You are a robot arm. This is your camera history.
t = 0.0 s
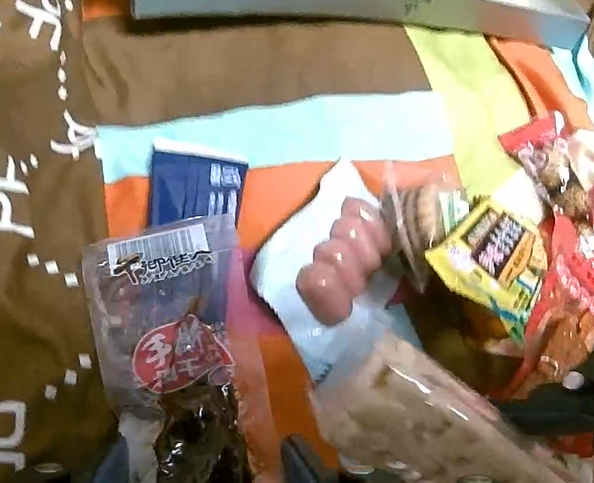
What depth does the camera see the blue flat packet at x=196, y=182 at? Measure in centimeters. 24.0 cm
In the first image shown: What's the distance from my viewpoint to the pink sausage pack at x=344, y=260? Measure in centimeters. 24.8 cm
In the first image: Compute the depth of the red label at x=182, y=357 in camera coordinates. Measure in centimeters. 15.7 cm
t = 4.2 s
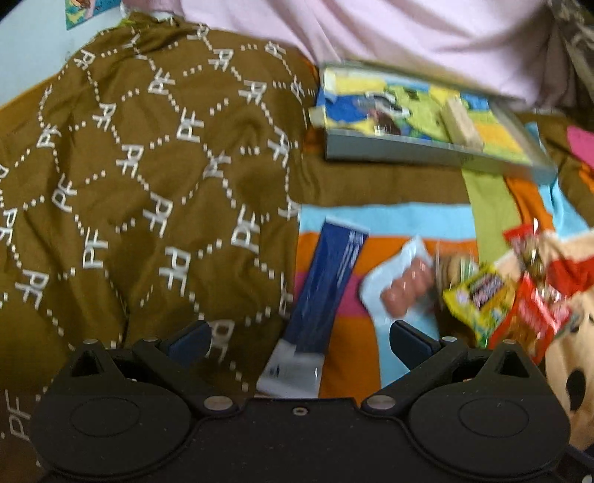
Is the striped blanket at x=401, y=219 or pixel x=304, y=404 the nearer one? pixel x=304, y=404
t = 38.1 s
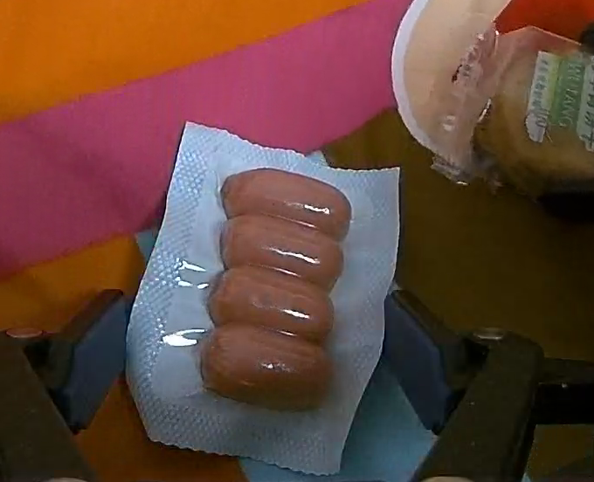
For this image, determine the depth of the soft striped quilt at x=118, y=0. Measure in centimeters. 17.5 cm
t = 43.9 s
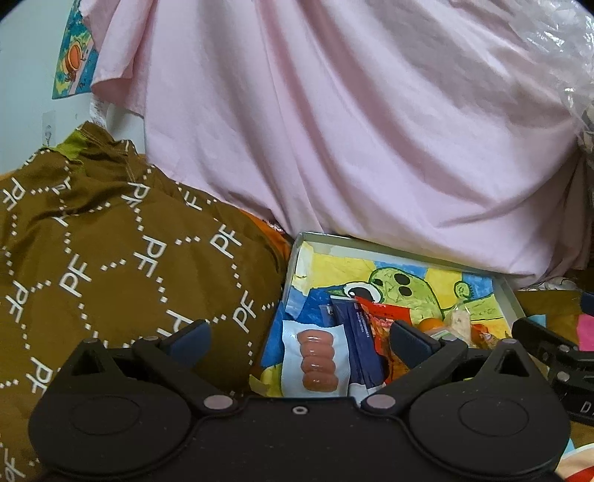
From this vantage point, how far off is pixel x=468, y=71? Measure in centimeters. 28.1 cm
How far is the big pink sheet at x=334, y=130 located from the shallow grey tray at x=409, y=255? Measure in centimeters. 20.8 cm
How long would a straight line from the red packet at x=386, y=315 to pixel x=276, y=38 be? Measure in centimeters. 39.1 cm
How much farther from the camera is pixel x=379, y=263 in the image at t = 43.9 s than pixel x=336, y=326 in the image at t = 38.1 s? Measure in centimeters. 24.0 cm
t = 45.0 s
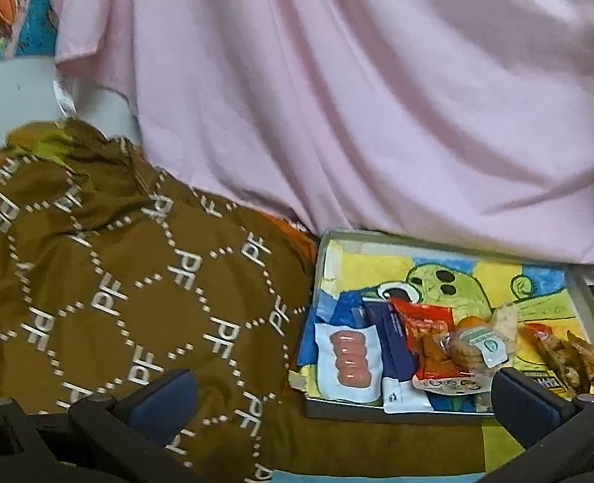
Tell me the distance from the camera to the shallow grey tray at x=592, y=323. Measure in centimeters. 47.6 cm
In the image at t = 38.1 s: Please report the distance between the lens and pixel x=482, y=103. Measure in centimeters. 18.9 cm
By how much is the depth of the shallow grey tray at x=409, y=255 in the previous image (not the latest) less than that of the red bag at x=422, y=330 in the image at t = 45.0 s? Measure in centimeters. 7.8 cm
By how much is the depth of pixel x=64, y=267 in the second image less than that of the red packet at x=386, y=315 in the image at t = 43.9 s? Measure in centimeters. 16.0 cm
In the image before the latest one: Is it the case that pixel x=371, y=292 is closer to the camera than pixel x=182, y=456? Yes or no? no
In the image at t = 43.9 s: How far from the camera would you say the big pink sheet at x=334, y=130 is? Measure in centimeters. 32.9 cm
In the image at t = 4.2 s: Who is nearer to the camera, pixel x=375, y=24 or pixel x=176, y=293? pixel x=176, y=293
